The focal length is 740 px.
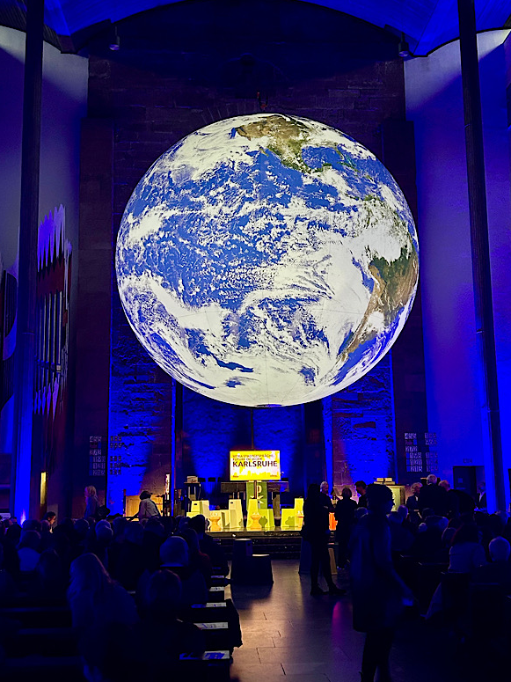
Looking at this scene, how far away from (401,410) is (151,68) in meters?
10.9

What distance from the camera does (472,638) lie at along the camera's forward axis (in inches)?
236

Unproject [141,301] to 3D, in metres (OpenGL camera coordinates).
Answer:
(-1.35, 0.47, -8.70)

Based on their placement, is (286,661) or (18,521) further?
(18,521)

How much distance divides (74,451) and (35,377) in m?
3.24

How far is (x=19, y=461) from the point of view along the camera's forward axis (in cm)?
1197

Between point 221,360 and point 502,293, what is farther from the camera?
point 502,293

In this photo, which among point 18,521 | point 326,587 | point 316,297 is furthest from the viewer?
point 18,521

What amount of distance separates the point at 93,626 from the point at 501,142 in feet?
53.6

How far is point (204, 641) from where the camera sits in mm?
4426

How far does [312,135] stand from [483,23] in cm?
1122

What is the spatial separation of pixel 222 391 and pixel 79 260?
1067 cm

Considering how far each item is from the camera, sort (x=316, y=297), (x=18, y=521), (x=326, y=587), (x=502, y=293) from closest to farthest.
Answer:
(x=316, y=297)
(x=326, y=587)
(x=18, y=521)
(x=502, y=293)

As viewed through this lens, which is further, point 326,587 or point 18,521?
point 18,521

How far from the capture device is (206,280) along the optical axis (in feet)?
25.6

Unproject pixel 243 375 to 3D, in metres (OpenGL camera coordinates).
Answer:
(-0.14, -0.38, -8.22)

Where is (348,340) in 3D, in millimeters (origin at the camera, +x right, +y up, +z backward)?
(1034, 10, -8196)

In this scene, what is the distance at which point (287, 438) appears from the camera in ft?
67.7

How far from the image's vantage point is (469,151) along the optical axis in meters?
13.4

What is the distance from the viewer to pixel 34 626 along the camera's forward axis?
5078mm

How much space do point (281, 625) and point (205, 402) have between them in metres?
13.2

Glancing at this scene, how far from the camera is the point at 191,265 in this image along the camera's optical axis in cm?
790

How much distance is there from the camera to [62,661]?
381 centimetres
